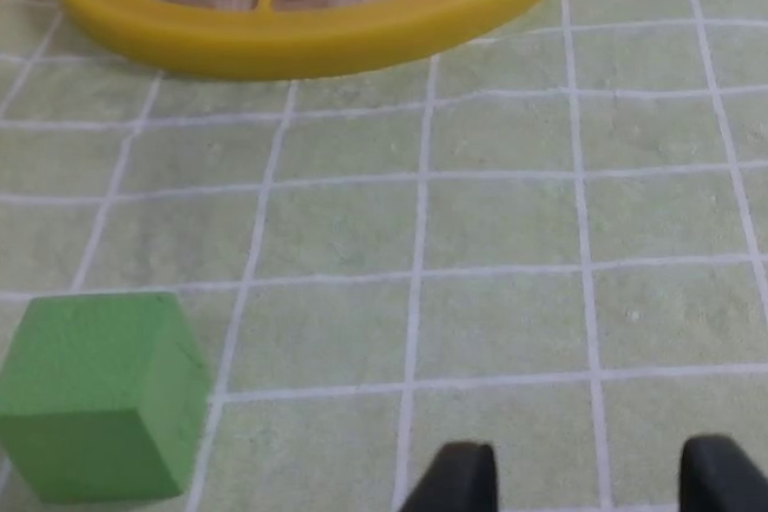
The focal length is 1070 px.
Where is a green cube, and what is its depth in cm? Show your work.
Position in the image: (102, 384)
Edge pixels: (93, 295), (101, 500)
Size in the image = √((101 - 93)² + (500 - 295)²) = 205 px
Physical size ≈ 4.8 cm
Depth = focal length × physical size / size in the image = 1070 × 4.8 / 205 = 25.1 cm
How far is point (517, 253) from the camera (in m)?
0.31
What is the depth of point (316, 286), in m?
0.30
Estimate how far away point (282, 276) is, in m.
0.31
